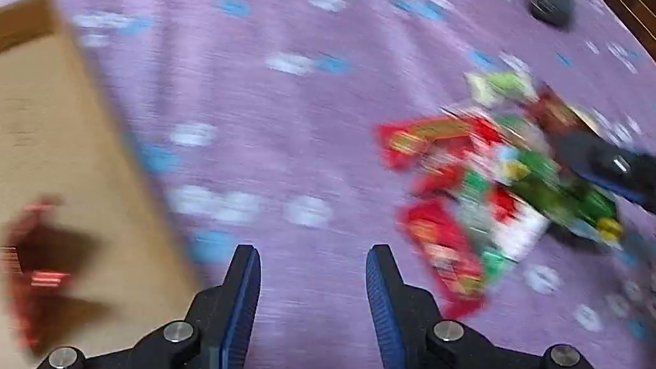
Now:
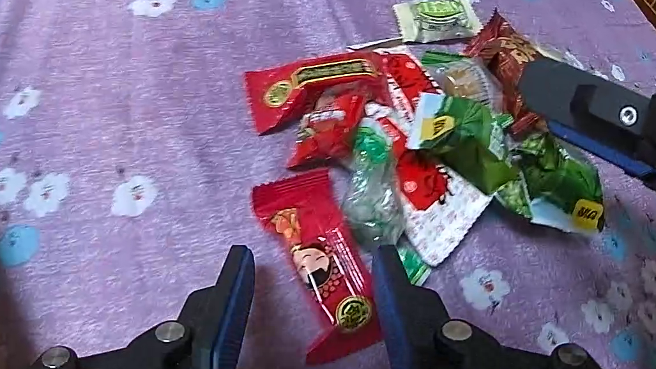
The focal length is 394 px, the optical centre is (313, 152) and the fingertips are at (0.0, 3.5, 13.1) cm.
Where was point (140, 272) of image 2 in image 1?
[322, 266]
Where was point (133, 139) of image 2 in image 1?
[297, 169]
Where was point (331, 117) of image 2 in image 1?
[446, 161]
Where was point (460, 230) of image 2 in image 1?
[528, 238]
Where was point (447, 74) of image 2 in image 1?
[516, 133]
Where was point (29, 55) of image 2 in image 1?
[188, 94]
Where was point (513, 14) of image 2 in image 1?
[555, 81]
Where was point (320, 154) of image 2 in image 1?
[439, 185]
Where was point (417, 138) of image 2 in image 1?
[503, 177]
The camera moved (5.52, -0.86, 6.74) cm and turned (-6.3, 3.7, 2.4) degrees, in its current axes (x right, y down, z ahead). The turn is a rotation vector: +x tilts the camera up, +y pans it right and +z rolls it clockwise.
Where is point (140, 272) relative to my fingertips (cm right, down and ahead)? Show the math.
In image 1: (322, 266)
Lens distortion: too large to triangulate
Estimated depth ≈ 12.7 cm
Right of the camera ≈ -6.2 cm
Down from the camera ≈ 4.3 cm
From the fingertips = (right, down, depth) - fingertips = (-6.2, 4.3, 12.7) - (0.0, 3.5, 13.1) = (-6.2, 0.8, -0.4) cm
If I closed now, would that point be between the fingertips? no
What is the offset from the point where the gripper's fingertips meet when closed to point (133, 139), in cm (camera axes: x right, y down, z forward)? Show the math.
In image 1: (297, 169)
Lens distortion: too large to triangulate
Estimated depth ≈ 15.6 cm
Right of the camera ≈ -7.7 cm
Down from the camera ≈ -0.6 cm
From the fingertips = (right, down, depth) - fingertips = (-7.7, -0.6, 15.6) - (0.0, 3.5, 13.1) = (-7.7, -4.1, 2.5) cm
If I closed now, would that point be between the fingertips? no
